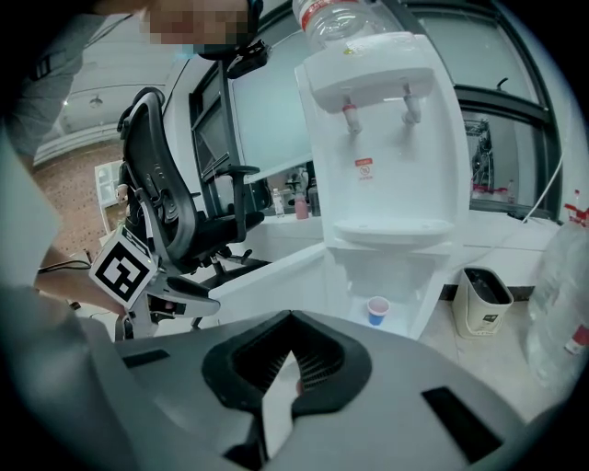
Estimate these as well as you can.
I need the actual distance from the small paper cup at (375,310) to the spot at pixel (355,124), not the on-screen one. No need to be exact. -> 50 cm
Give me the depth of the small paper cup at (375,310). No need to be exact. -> 38 cm
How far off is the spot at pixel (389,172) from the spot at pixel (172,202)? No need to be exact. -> 69 cm
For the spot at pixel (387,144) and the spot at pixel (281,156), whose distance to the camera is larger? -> The spot at pixel (281,156)
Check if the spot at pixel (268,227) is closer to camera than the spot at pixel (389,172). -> No
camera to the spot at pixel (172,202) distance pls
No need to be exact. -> 43 cm
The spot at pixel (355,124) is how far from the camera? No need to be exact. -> 18 cm
